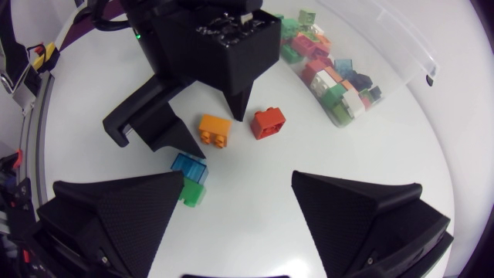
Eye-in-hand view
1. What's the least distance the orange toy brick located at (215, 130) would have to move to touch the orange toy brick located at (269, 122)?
about 2.7 cm
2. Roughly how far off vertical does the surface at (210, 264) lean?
about 90 deg
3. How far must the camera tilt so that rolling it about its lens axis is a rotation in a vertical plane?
about 65 deg
